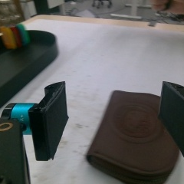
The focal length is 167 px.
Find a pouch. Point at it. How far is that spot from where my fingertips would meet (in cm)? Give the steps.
Where the fingertips would meet: at (113, 103), depth ~ 11.4 cm
Pouch: at (139, 134), depth ~ 16.8 cm
Ahead = object depth - fingertip depth = 16.8 - 11.4 = 5.4 cm
Right of the fingertips ~ 3.2 cm
Down from the fingertips ~ 3.6 cm
Straight-line distance = sqrt(ahead**2 + right**2 + down**2) = sqrt(5.4**2 + 3.2**2 + 3.6**2) = 7.2 cm
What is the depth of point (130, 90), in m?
0.265
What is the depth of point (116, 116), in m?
0.188
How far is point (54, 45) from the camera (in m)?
0.341
